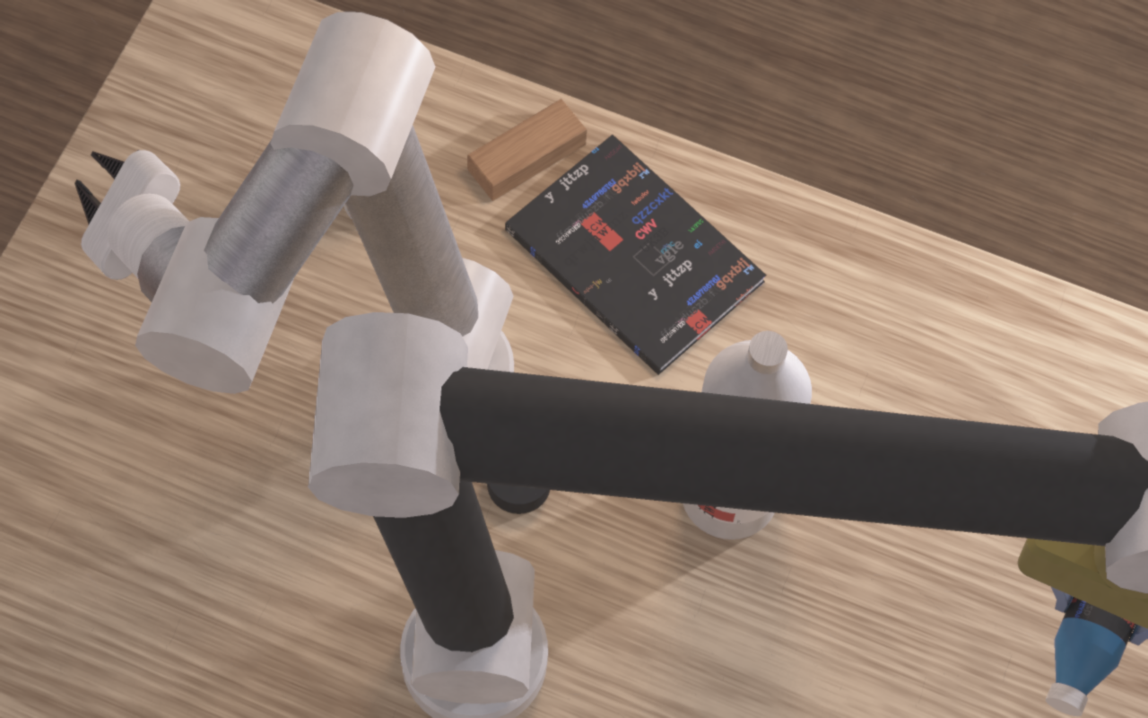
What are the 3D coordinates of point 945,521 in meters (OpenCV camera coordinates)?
(0.245, 0.107, 1.469)

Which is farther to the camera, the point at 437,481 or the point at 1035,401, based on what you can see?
the point at 1035,401

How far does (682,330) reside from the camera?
6.760 feet

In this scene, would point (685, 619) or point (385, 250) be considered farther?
point (685, 619)

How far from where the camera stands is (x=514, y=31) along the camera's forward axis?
3065mm

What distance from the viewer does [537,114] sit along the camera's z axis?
6.998 feet

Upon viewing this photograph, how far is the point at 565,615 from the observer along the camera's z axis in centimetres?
195.7

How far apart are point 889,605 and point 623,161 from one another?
495 millimetres

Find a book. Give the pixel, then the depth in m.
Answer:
(635, 253), 2.092 m

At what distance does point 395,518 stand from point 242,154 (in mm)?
715

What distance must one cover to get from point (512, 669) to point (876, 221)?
0.61 metres

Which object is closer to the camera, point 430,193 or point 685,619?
point 430,193

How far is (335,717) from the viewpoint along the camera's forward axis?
1.91 meters

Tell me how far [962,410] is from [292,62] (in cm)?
73.1

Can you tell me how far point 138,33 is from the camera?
7.190 ft

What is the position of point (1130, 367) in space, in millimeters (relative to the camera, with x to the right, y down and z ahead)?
(519, 8, 2076)

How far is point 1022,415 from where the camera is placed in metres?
2.05

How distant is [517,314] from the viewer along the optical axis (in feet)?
6.82
